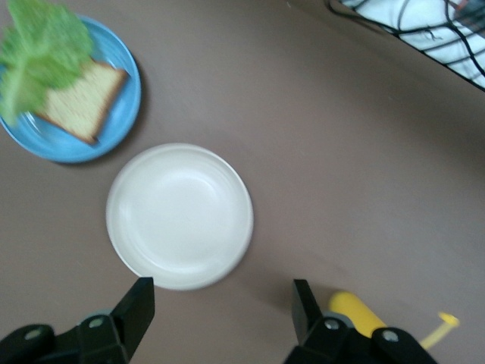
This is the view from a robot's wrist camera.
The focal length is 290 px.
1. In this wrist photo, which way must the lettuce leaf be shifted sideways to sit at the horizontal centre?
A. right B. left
A
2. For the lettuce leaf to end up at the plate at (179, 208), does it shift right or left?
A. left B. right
B
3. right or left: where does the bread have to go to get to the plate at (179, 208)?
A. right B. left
A
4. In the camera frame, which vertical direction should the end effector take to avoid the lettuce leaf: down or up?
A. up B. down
B
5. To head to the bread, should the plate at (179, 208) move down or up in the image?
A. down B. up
B
